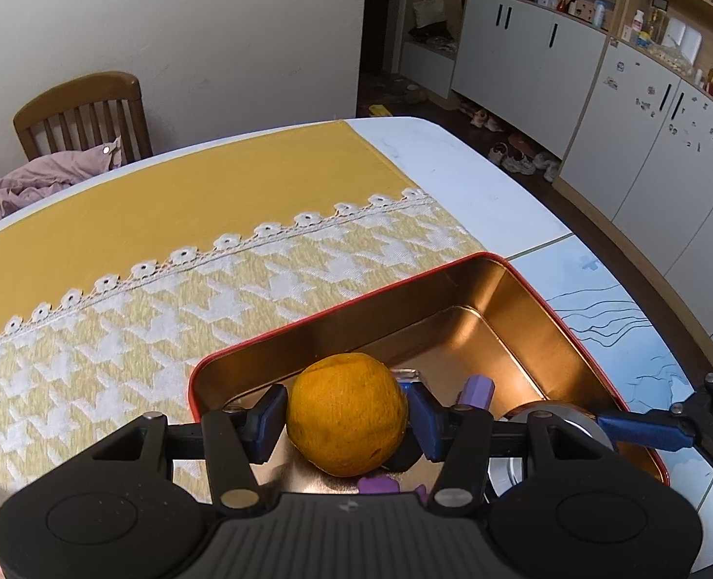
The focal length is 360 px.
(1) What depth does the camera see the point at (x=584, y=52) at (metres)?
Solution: 1.264 m
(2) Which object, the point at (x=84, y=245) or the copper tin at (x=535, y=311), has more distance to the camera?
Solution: The point at (x=84, y=245)
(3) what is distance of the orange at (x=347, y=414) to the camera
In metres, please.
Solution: 0.128 m
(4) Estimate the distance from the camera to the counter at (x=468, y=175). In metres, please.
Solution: 0.381 m
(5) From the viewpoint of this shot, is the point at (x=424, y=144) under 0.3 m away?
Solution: No
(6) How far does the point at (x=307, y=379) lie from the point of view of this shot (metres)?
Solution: 0.141 m
